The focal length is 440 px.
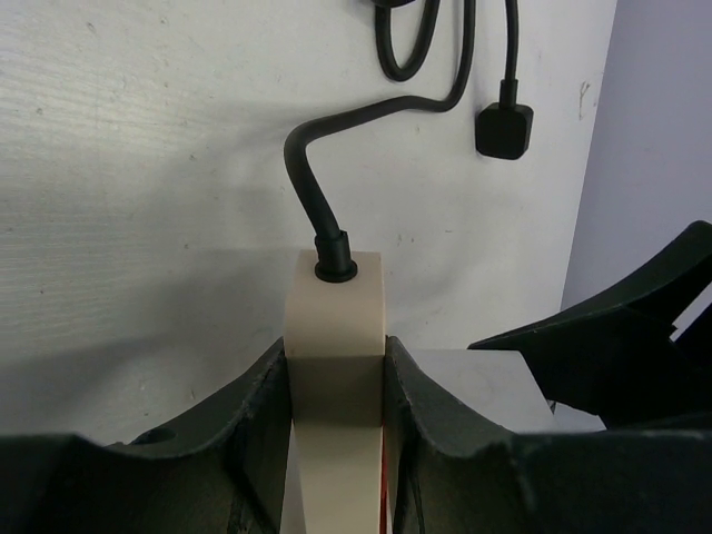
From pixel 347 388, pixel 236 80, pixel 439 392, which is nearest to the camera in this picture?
pixel 439 392

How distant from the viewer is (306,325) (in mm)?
118

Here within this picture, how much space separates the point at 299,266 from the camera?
0.14m

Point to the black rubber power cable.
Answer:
[303,156]

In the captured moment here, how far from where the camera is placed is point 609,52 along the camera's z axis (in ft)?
2.08

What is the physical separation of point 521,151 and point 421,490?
0.28 metres

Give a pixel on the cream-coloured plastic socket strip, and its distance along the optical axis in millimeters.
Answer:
(335, 306), 120 millimeters

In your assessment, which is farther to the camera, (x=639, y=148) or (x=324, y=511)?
(x=639, y=148)

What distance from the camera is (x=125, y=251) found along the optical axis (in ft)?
0.44

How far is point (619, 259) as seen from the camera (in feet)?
2.10

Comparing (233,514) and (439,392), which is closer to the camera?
(233,514)

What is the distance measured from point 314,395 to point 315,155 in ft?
0.36

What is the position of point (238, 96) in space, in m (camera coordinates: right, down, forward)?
(-0.045, -0.063, 0.156)

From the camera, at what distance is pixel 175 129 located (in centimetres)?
14.0

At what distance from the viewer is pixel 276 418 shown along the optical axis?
112mm

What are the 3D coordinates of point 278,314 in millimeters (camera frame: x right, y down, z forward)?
(-37, 19, 192)

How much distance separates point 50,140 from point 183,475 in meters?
0.11

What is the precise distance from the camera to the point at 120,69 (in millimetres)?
124

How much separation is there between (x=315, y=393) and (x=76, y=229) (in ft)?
0.27
